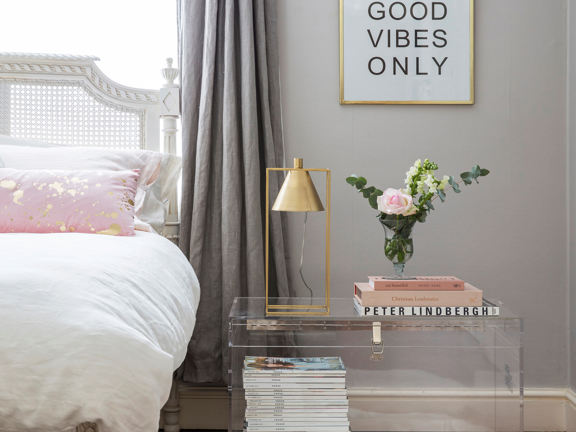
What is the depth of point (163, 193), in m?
2.223
